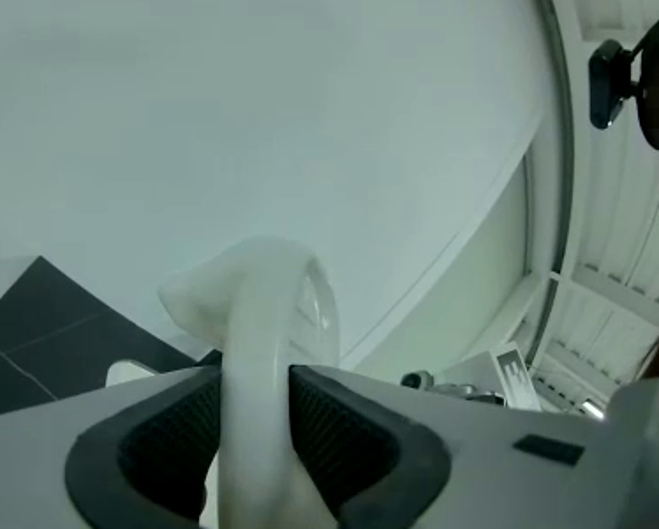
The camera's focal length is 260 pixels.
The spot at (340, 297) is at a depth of 69.3 centimetres.
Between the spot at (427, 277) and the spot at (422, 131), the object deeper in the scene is the spot at (427, 277).
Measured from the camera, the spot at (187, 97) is 32.2 centimetres away.
